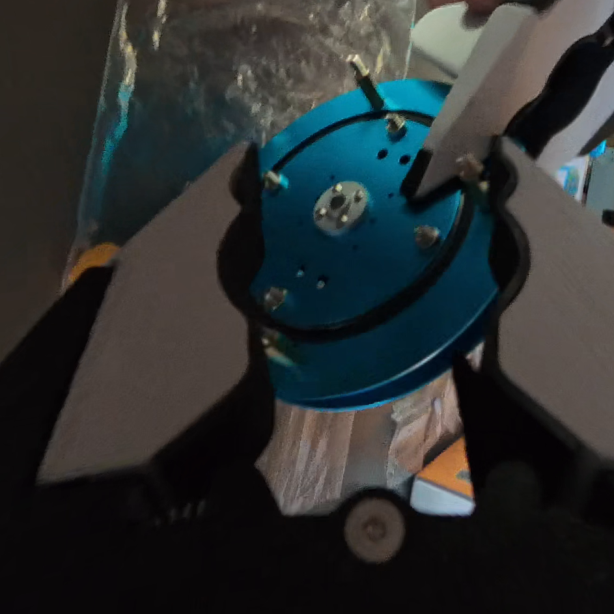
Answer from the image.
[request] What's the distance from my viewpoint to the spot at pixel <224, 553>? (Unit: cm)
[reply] 5.8 cm.
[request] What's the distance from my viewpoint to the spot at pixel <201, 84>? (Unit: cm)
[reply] 18.8 cm.
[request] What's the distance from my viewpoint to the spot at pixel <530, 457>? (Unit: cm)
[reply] 7.1 cm.
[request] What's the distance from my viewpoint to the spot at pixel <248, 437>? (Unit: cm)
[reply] 8.0 cm.
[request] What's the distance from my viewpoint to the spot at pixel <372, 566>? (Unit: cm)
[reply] 5.7 cm.
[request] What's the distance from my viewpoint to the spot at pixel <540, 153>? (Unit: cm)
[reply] 16.2 cm.
